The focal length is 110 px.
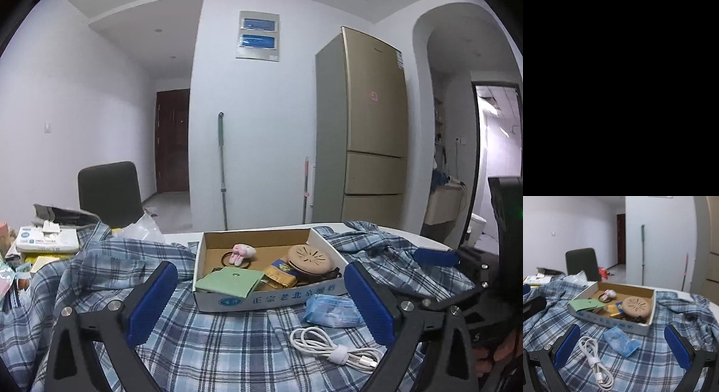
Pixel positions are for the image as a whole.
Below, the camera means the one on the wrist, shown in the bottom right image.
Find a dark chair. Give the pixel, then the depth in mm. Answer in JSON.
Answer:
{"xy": [582, 264], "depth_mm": 1074}

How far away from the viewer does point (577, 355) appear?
0.182m

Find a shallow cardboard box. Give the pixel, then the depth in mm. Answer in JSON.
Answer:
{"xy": [615, 323], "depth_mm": 245}

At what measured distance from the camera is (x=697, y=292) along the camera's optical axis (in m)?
0.948

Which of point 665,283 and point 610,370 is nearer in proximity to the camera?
point 610,370

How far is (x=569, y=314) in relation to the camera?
1.016 feet

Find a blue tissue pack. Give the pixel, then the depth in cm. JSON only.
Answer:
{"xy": [620, 339], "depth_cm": 20.4}

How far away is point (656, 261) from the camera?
1.296m

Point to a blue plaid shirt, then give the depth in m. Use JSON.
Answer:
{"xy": [647, 360], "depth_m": 0.176}

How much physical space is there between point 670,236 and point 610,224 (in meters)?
2.937

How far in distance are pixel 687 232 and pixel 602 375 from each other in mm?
1503

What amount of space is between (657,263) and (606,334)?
1299 millimetres

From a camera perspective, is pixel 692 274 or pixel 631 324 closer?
pixel 631 324

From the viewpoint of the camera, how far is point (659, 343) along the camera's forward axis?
213mm

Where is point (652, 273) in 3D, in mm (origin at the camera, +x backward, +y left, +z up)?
(-1384, -429, 278)

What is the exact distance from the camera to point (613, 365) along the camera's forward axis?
169mm

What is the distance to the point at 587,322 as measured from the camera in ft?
0.925

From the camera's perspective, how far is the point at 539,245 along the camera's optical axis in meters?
1.176

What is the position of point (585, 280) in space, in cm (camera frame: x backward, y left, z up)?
(-54.1, 18.9, 7.0)

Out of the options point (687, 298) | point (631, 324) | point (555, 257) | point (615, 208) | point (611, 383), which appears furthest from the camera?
point (615, 208)

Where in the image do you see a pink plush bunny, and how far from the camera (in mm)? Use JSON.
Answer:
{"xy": [610, 293], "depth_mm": 377}

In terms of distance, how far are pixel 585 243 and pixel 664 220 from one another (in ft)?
6.403

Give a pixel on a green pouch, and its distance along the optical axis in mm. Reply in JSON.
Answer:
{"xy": [585, 305], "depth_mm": 278}
